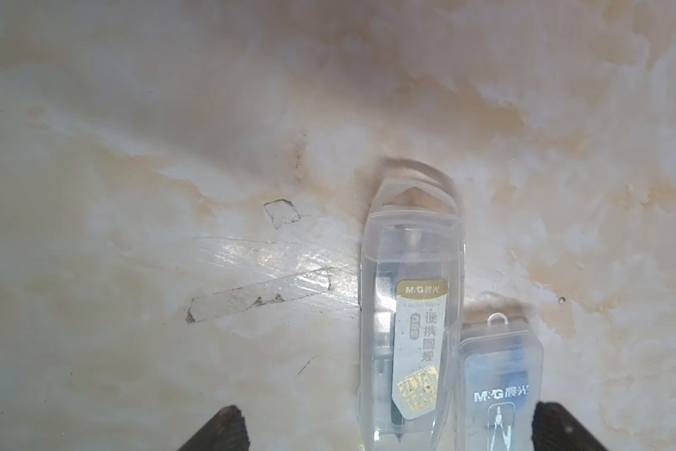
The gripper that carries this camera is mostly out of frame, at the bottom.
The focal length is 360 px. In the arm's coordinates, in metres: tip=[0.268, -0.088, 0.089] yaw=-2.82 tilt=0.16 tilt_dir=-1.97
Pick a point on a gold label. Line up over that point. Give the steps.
Gold label: at (410, 347)
Where the gripper would land: (368, 300)
Gap right in the image: about 0.018 m
Gap up in the image: about -0.022 m
Image right, in the arm's axes = (cos(yaw), sin(yaw)) = (cos(-2.82), sin(-2.82)) = (-0.949, -0.316)
Image up, in the arm's axes = (-sin(yaw), cos(yaw)) = (0.316, -0.949)
Move = gap right * image right + gap up * image up = 0.018 * (-0.949, -0.316) + (-0.022) * (0.316, -0.949) = (-0.024, 0.015) m
New position = tip + move = (0.268, -0.088) + (-0.024, 0.015) = (0.244, -0.073) m
Distance to move = sqrt((-0.024)^2 + 0.015^2) = 0.028 m
Lined up before moving (within 0.02 m)? 0.028 >= 0.02, so no
